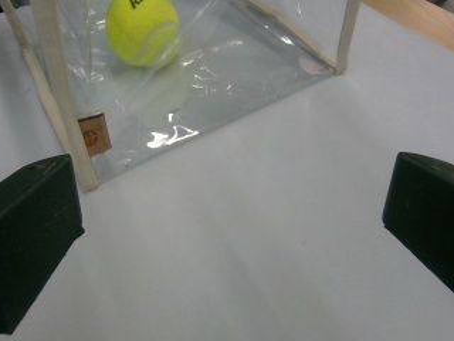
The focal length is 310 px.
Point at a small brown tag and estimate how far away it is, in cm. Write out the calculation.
Location: (95, 134)
Endpoints: (83, 138), (108, 132)
Size in the image = sqrt((108 - 83)^2 + (138 - 132)^2) = 26 px
Actual size: about 1.6 cm
Distance from the camera = focal length * actual size / size in the image = 310 * 1.6 / 26 = 19.1 cm
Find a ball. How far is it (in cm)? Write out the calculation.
Location: (144, 29)
Endpoints: (107, 34), (179, 34)
Size in the image = 179 - 107 = 72 px
Actual size: about 6.2 cm
Distance from the camera = focal length * actual size / size in the image = 310 * 6.2 / 72 = 26.7 cm
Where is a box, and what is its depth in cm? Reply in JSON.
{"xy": [229, 64], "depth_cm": 29.9}
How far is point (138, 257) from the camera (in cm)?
19.8
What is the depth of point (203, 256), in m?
0.197
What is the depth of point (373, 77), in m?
0.283
